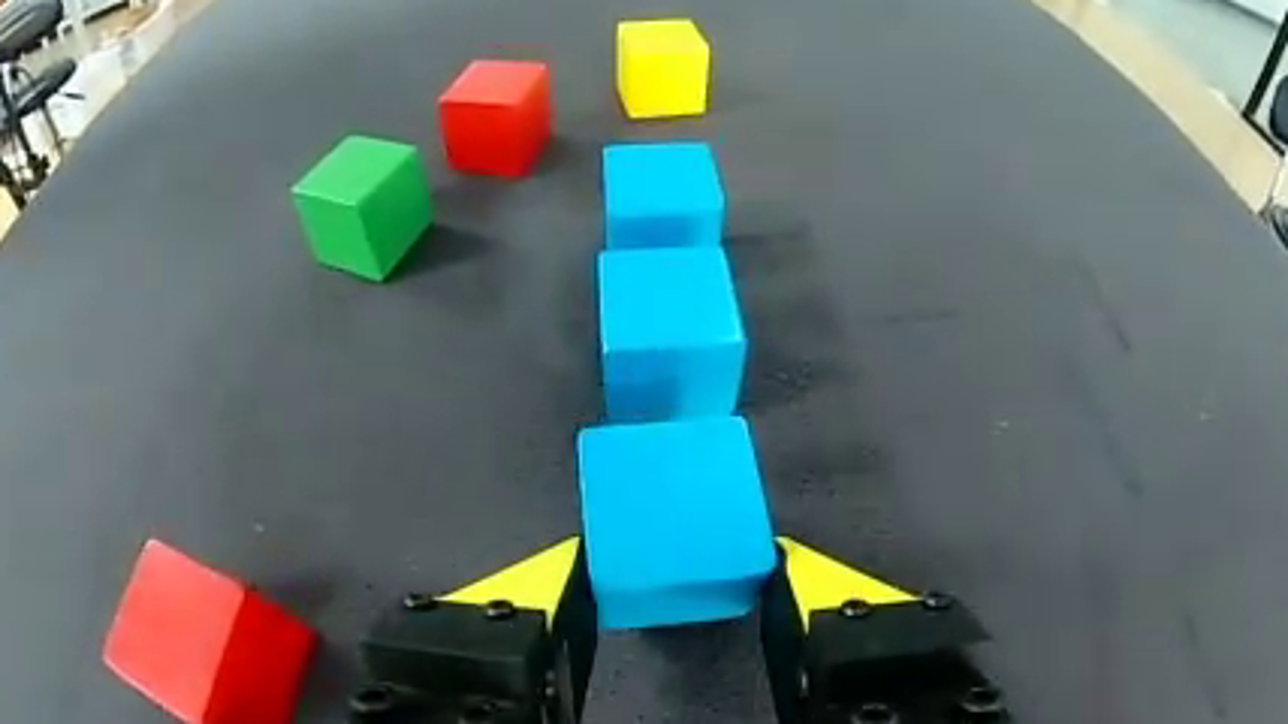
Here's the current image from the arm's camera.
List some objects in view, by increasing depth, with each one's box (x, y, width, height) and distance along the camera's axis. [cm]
green cube: [293, 136, 138, 145]; 15.7 cm
red cube: [440, 60, 112, 118]; 19.5 cm
yellow cube: [618, 18, 94, 103]; 22.7 cm

